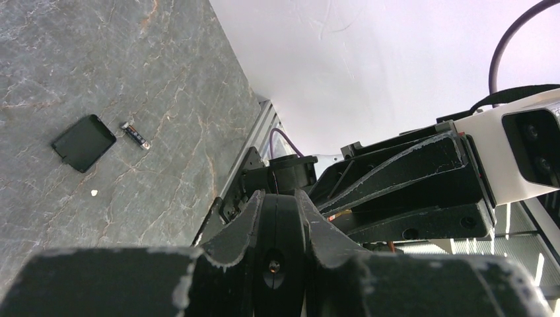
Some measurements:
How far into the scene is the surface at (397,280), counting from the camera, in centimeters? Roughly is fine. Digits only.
3
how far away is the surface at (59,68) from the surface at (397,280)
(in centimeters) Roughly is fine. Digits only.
37
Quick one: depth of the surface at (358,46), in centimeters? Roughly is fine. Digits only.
66
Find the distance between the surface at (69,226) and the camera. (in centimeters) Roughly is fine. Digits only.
27
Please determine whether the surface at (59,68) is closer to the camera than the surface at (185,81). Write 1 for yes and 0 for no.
1
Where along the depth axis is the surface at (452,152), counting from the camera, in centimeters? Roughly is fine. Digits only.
17
